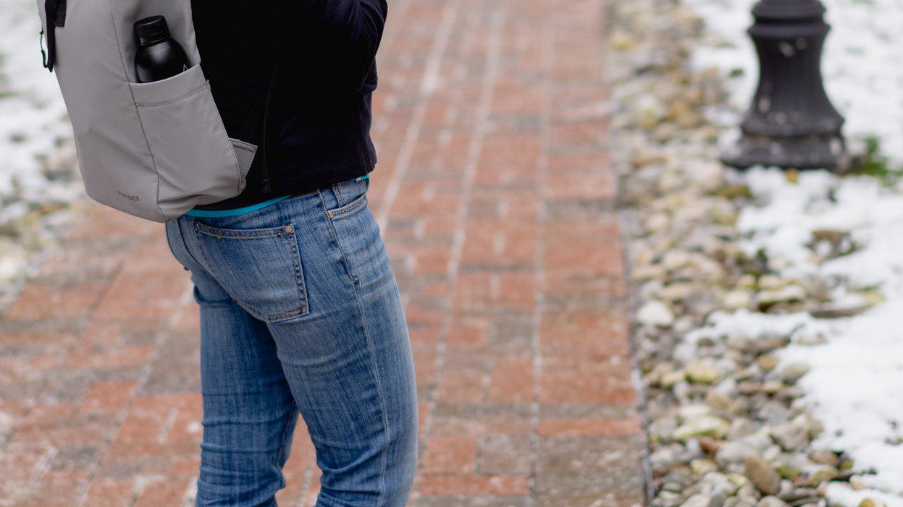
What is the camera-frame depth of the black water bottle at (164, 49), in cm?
211.7
